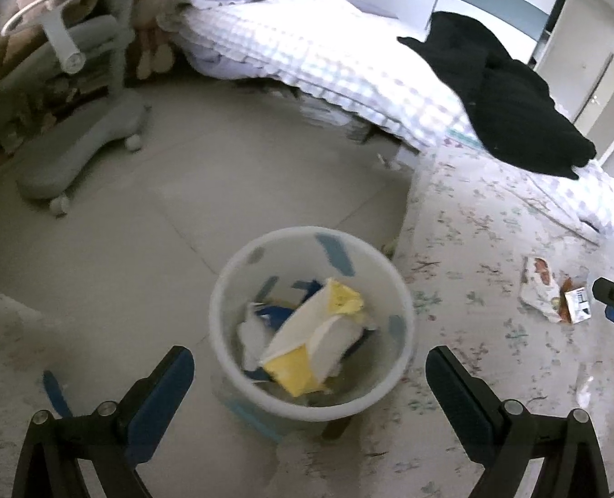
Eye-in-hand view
<question>Is the point at (465, 352) more remote from the camera than the point at (261, 149)? Reply YES or NO.</question>
<answer>NO</answer>
<question>Kindly provide the distance between the bin @ (228, 317) and the point at (261, 149).</question>
<answer>0.686 metres</answer>
<question>Compare the depth of the point at (167, 238) and the bin @ (228, 317); which is closer to the camera?</question>
<answer>the bin @ (228, 317)</answer>
<question>Which of these two is further from the camera: the point at (151, 189), the point at (458, 312)?</question>
<answer>the point at (151, 189)</answer>
<question>the depth at the point at (395, 132)?</question>
<answer>0.581 metres</answer>
<question>Report the depth value at the point at (472, 309).</question>
<answer>0.244 metres</answer>
